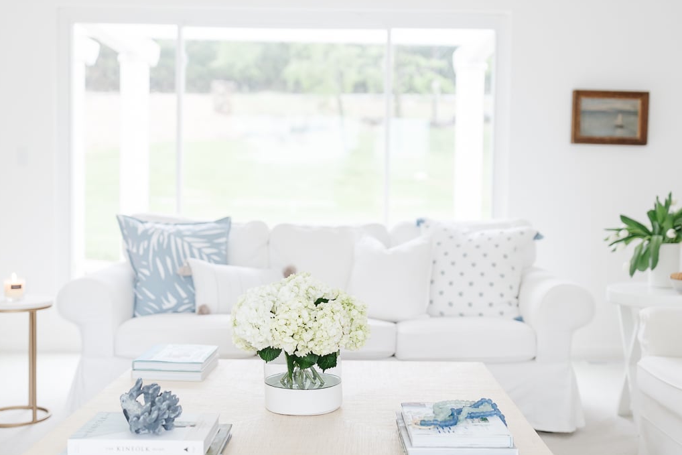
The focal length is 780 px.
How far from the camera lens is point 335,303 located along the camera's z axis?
2.07 m

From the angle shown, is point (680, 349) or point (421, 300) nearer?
point (680, 349)

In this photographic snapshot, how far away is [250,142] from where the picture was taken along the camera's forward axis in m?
5.07

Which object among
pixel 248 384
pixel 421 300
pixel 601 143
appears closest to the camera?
pixel 248 384

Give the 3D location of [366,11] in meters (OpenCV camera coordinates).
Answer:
(0.16, -1.34, 4.88)

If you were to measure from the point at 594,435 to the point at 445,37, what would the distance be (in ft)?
8.82

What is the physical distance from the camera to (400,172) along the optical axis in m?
5.07

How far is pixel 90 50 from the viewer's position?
4.95m

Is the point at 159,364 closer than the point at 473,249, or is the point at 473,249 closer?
the point at 159,364

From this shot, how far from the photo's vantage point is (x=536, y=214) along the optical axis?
4.91m

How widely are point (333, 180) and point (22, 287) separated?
2202mm

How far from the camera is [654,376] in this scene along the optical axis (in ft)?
8.89

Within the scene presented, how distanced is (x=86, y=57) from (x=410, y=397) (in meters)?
3.57

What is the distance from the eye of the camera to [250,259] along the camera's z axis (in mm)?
3841

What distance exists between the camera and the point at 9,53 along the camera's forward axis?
4828 millimetres

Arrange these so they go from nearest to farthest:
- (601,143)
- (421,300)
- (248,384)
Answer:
1. (248,384)
2. (421,300)
3. (601,143)

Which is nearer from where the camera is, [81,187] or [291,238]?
[291,238]

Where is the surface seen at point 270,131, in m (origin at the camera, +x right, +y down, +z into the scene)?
(-0.45, -0.62, 5.06)

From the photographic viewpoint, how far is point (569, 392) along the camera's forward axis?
3307 millimetres

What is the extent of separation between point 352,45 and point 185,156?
1278 millimetres

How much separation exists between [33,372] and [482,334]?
6.47ft

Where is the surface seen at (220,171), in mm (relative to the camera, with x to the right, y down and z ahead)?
(-774, -362, 5056)

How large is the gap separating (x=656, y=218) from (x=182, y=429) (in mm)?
2643
